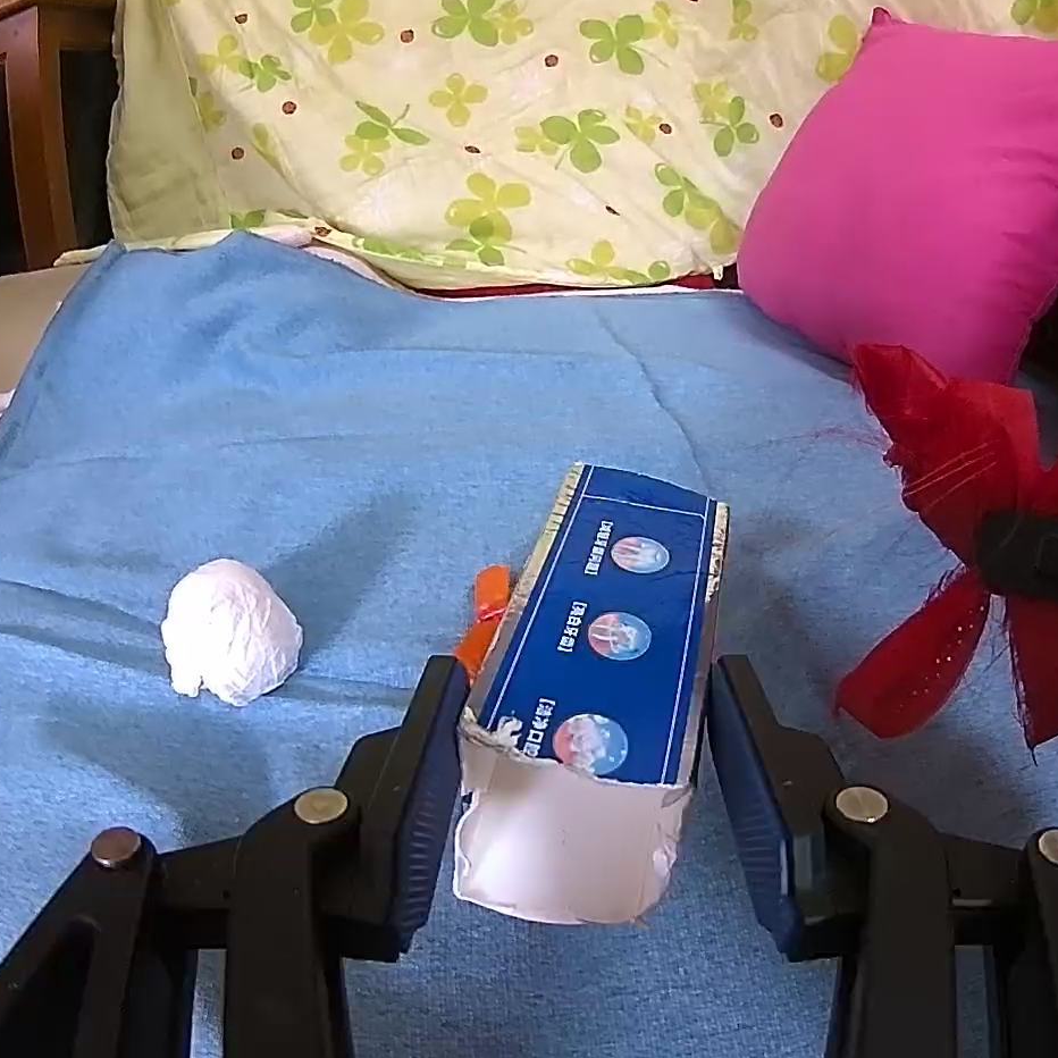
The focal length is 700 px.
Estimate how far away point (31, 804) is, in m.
0.181
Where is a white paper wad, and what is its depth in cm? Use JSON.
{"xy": [231, 632], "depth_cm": 23.1}
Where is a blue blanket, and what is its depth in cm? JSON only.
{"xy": [309, 421], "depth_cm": 43.5}
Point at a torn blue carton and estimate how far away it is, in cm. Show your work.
Position in the image: (601, 693)
Edge pixels: (475, 680), (703, 713)
Size in pixels = √((703 − 475)² + (713 − 680)²) = 230 px
Real size ≈ 3.9 cm
Depth = focal length × real size / size in pixels = 700 × 3.9 / 230 = 11.9 cm
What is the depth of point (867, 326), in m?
0.489
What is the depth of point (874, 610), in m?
0.292
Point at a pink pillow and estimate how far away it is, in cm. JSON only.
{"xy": [956, 203], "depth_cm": 41.3}
